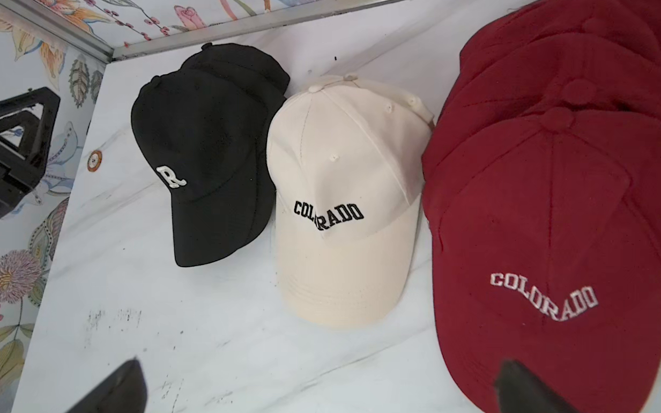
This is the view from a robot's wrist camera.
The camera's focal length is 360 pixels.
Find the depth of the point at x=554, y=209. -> That's 217mm.
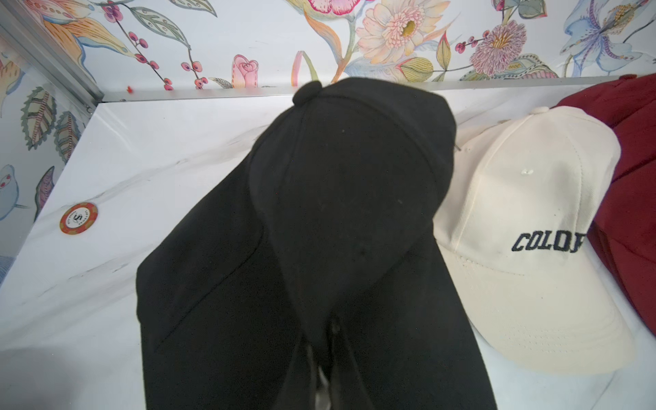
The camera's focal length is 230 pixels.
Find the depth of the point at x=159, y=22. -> That's 334mm.
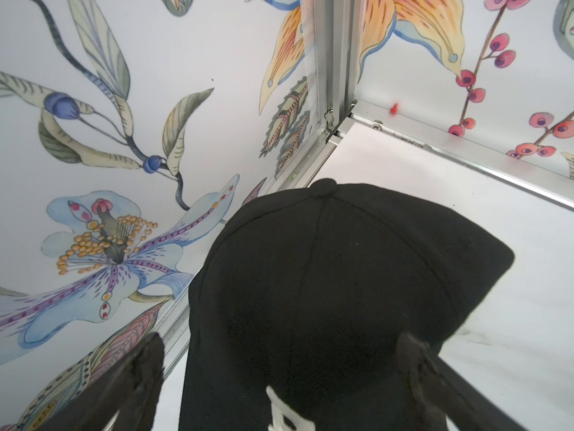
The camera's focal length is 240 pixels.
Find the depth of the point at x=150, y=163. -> That's 165mm.
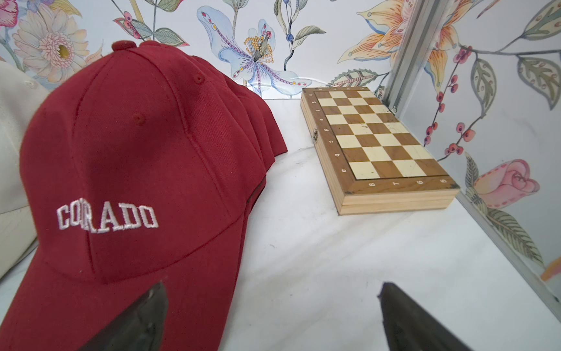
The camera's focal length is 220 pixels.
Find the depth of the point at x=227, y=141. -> That's 189mm.
